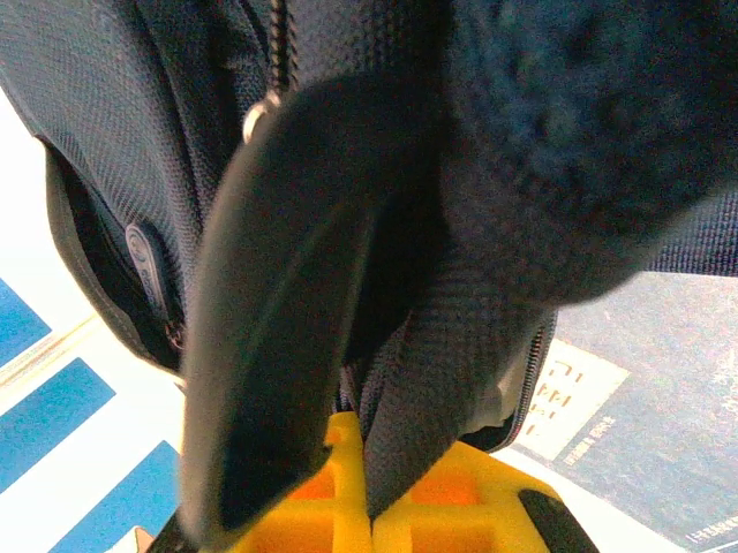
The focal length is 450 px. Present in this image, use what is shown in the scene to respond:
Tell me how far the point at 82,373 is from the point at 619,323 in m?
0.821

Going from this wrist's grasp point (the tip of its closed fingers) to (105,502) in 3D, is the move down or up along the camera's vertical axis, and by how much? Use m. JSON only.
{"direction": "down", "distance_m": 0.299}

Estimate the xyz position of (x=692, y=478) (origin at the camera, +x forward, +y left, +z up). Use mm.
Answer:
(184, -134, -83)

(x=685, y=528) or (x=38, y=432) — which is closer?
(x=685, y=528)

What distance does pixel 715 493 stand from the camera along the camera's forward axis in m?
0.182

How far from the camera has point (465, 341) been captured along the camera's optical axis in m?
0.050

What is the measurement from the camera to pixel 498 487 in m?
0.064

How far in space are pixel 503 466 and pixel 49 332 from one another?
843 mm

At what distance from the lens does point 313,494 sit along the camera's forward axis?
2.65 inches

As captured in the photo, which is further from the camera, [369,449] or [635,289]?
[635,289]

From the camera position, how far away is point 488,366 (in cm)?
5.0

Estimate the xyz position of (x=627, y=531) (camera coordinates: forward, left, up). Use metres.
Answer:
(0.249, -0.145, -0.142)

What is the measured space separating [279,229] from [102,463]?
0.808m

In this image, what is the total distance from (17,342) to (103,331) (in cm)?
12.3

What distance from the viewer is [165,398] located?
2.450ft

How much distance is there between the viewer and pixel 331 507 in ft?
0.195

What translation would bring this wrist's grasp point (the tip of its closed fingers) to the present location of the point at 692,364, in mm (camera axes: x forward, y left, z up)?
(55, -107, 4)

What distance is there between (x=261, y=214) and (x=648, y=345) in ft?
0.522

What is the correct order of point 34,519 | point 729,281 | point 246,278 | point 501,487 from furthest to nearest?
point 34,519
point 729,281
point 501,487
point 246,278

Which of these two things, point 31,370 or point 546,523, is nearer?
point 546,523

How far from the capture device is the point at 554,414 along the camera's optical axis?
21.3 centimetres

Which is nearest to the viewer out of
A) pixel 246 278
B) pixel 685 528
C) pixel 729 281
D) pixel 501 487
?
pixel 246 278

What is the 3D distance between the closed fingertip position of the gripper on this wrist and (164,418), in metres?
0.743

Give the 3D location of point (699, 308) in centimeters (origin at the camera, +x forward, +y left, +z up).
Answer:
(13.5, -10.0, -0.9)

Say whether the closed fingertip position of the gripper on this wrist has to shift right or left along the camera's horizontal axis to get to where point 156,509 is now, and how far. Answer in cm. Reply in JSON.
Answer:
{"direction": "left", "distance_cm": 31.4}

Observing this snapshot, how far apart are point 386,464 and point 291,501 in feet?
0.045

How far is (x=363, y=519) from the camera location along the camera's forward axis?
0.057m
